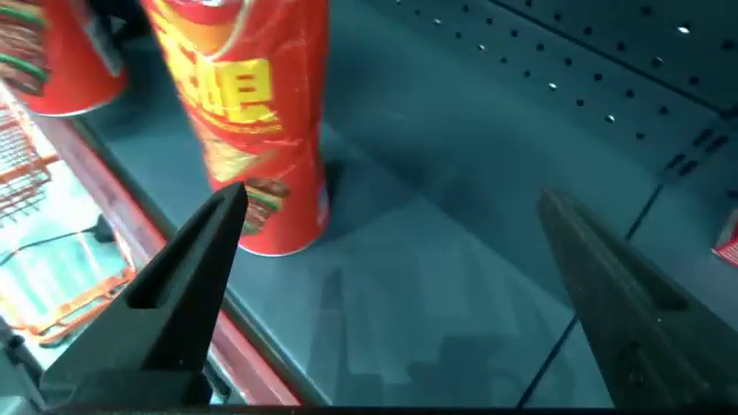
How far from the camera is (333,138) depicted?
0.299m

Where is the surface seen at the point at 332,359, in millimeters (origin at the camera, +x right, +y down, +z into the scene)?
(-19, 84, 207)

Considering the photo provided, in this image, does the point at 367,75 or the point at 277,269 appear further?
the point at 367,75

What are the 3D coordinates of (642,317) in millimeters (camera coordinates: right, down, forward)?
(54, 22, 74)

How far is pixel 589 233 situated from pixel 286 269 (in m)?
0.178

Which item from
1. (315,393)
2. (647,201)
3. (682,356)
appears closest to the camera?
(682,356)

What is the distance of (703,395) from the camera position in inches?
2.41

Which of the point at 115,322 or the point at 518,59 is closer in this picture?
the point at 115,322

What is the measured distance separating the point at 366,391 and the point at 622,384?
145mm

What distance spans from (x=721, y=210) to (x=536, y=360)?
18.1 centimetres

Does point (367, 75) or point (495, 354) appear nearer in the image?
point (495, 354)

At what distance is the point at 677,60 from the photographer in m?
0.240

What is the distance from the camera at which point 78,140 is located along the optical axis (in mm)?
275

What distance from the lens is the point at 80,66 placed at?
9.43 inches

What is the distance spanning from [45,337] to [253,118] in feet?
4.010

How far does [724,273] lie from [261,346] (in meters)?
0.298

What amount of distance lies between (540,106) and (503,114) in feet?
0.110

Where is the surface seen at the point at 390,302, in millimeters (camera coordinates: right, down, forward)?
(14, 58, 228)

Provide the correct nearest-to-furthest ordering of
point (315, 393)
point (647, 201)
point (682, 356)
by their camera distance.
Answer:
point (682, 356)
point (315, 393)
point (647, 201)

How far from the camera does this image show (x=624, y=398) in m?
0.080

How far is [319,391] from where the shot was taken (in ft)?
0.651

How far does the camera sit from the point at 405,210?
26.4 cm

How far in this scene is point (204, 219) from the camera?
0.101m
